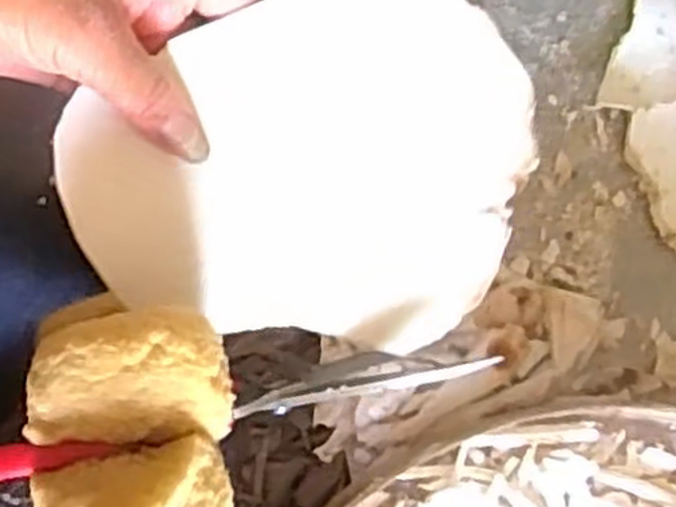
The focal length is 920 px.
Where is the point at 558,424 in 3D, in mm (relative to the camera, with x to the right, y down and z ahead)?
(79, 61, 348)

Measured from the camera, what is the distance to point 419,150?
12.89 inches

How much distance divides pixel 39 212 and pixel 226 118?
124mm

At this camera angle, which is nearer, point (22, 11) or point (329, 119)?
point (22, 11)

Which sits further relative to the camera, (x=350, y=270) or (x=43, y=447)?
(x=350, y=270)

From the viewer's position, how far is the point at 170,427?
0.889ft

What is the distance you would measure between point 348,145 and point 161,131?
6.7cm

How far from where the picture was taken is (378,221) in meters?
0.326

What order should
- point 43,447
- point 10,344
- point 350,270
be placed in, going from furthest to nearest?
1. point 10,344
2. point 350,270
3. point 43,447

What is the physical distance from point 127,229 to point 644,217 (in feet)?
0.717

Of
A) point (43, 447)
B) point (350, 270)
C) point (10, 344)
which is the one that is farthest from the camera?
point (10, 344)

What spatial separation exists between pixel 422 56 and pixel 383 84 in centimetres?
1.7

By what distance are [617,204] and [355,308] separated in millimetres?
143

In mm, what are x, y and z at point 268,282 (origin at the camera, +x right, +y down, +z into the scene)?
(-25, 10, 323)

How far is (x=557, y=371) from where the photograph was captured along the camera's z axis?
37.4cm

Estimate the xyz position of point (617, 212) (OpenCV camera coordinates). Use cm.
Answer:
(11.8, -1.8, 40.1)

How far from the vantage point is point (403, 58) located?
328 millimetres

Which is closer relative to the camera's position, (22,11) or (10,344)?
(22,11)

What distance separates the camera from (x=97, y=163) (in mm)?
315

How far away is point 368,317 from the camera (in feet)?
1.060

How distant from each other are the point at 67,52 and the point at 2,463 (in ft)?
0.415

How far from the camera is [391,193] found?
32.7cm

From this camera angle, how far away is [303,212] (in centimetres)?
32.6
